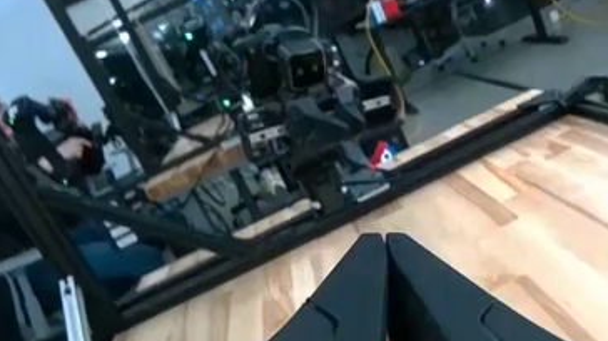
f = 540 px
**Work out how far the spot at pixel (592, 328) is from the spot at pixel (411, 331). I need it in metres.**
The distance is about 0.373m.

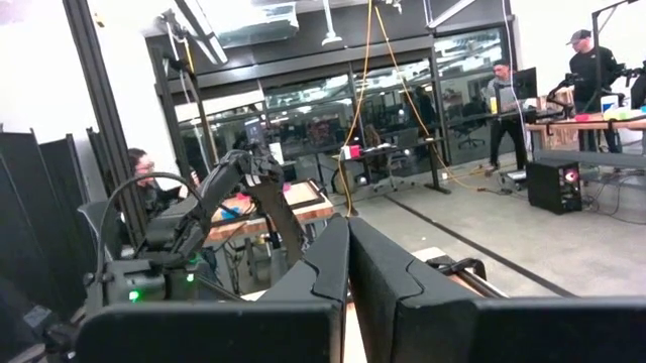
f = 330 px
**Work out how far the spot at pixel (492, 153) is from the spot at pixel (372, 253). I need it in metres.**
The distance is about 5.067m.

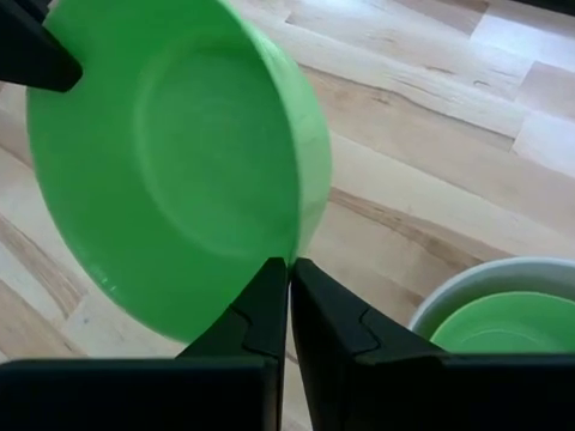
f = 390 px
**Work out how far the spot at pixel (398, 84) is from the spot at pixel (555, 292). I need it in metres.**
The distance is about 0.205m.

